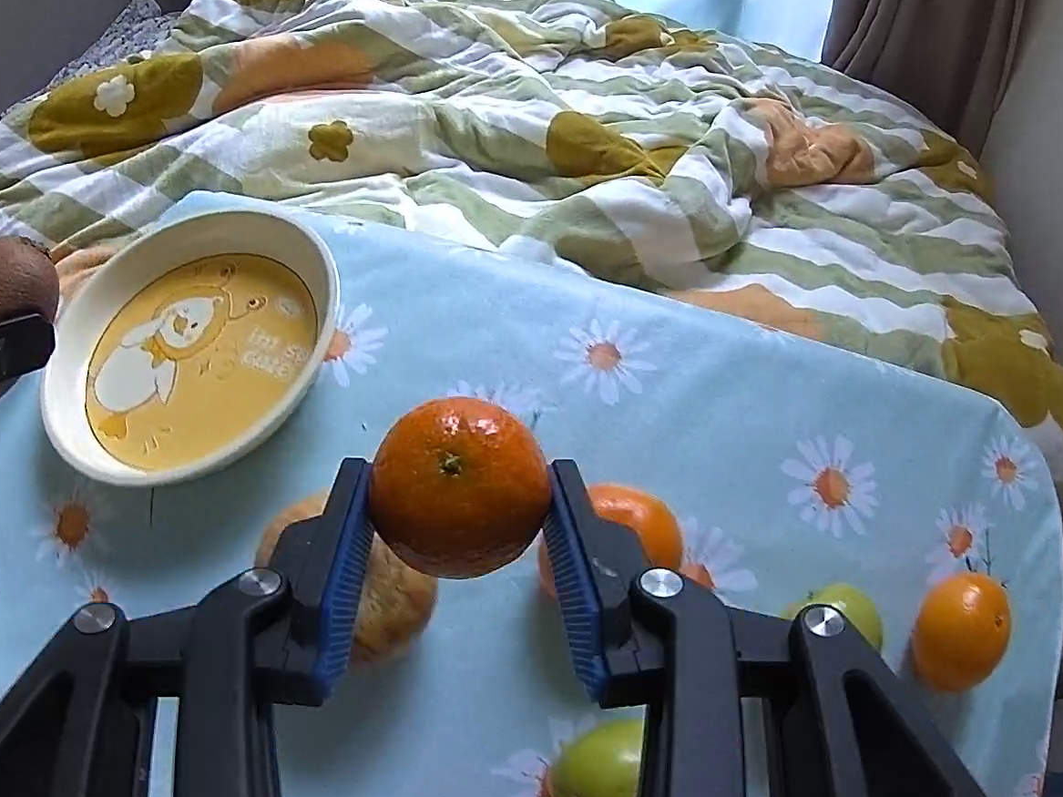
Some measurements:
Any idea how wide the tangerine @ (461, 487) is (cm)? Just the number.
3.4
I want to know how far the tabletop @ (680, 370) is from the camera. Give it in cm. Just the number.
28.9
